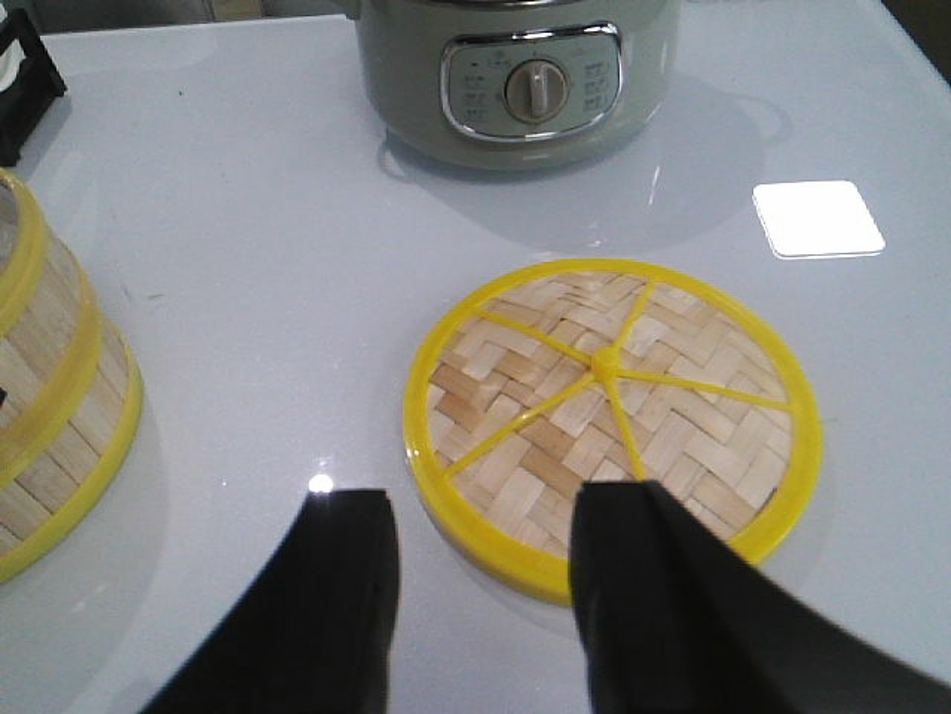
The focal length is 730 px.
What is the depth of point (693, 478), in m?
0.35
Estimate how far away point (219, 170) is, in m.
0.59
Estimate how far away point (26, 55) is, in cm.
63.7
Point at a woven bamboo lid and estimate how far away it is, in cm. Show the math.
Pixel: (572, 372)
Edges: (412, 464), (805, 378)
Apparent size = √((805 - 412)² + (464 - 378)²) = 402 px
Physical size ≈ 21.8 cm
Depth = focal length · physical size / apparent size = 730 · 21.8 / 402 = 39.6 cm
